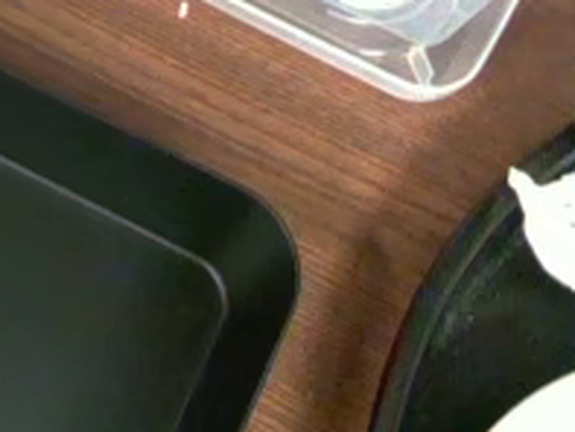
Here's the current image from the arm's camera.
Question: Verify: the spot at (x=48, y=126) has smaller depth from the camera than the spot at (x=442, y=141).
A: Yes
B: No
Answer: A

Question: What depth does the camera see the spot at (x=53, y=307) at?
A: 5.8 cm
B: 27.5 cm
C: 12.6 cm
Answer: B

Question: depth from camera for the spot at (x=115, y=141)
A: 66.3 cm
B: 26.4 cm
C: 41.8 cm
Answer: B

Question: If I'm looking through this camera, how far away is the spot at (x=153, y=342)?
A: 6.9 cm
B: 28.1 cm
C: 11.0 cm
D: 17.6 cm
Answer: B

Question: Range to the spot at (x=372, y=354)?
A: 50.0 cm
B: 30.3 cm
C: 82.4 cm
Answer: B

Question: The spot at (x=89, y=404): more than 10 cm from the lens or not?
A: Yes
B: No
Answer: A

